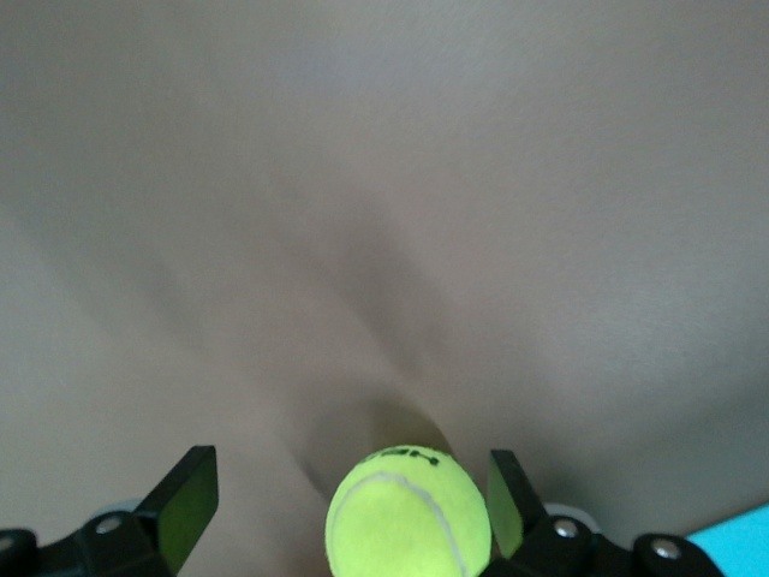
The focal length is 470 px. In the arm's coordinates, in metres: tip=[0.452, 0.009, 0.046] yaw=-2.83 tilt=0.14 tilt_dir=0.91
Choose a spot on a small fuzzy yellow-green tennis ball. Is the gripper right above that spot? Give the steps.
Small fuzzy yellow-green tennis ball: at (406, 511)
Going straight down, the gripper lands at: (375, 401)
Offset right in the picture ≈ 0.018 m
Offset up in the picture ≈ -0.020 m
Picture right, in the arm's axes = (cos(yaw), sin(yaw)) = (cos(-2.83), sin(-2.83)) = (-0.952, -0.307)
Picture up, in the arm's axes = (-sin(yaw), cos(yaw)) = (0.307, -0.952)
Move = offset right × picture right + offset up × picture up = 0.018 × (-0.952, -0.307) + (-0.020) × (0.307, -0.952) = (-0.023, 0.014) m
New position = tip + move = (0.452, 0.009) + (-0.023, 0.014) = (0.429, 0.023) m
Length of the move = √((-0.023)² + 0.014²) = 0.027 m
Lined up (within 0.02 m)? 0.027 ≥ 0.02, so no
